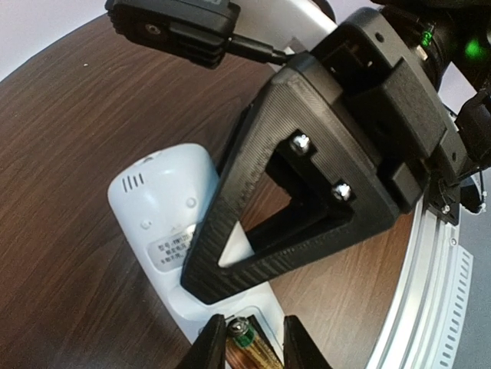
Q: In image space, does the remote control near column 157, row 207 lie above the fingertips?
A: Yes
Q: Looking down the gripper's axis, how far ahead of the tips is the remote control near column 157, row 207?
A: 0.013 metres
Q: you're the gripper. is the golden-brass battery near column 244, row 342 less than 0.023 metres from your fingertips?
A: Yes
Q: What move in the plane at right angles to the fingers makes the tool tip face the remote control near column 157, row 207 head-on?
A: Left 0.034 metres; up 0.047 metres
